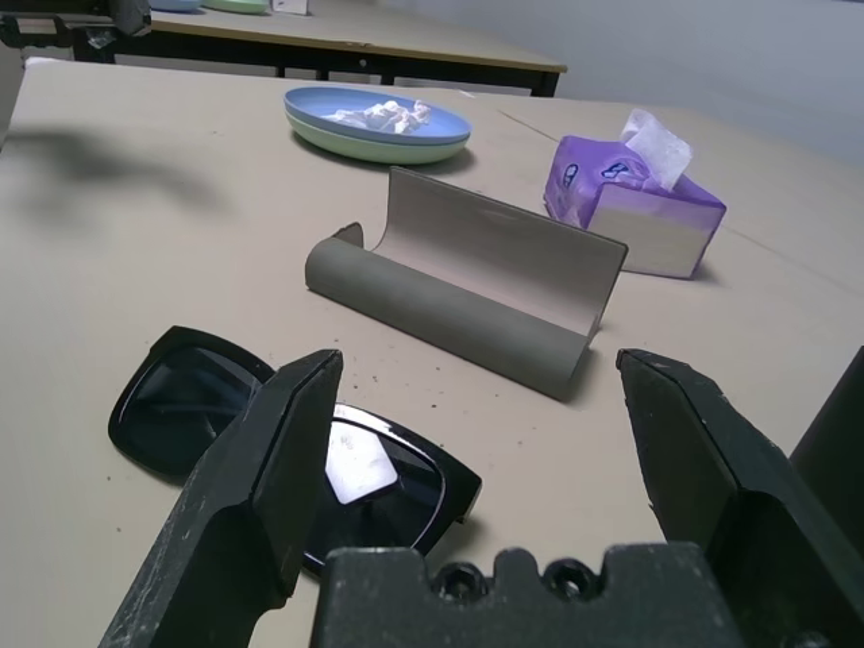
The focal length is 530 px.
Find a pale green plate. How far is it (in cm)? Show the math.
Location: (373, 151)
Endpoints: (296, 132), (451, 155)
Apparent size = √((451 − 296)² + (155 − 132)²) = 157 px
True size ≈ 14.7 cm
Distance from the camera = focal length × true size / apparent size = 530 × 14.7 / 157 = 49.6 cm
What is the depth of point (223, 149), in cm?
45.6
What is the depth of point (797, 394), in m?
0.29
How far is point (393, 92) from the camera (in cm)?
78.0
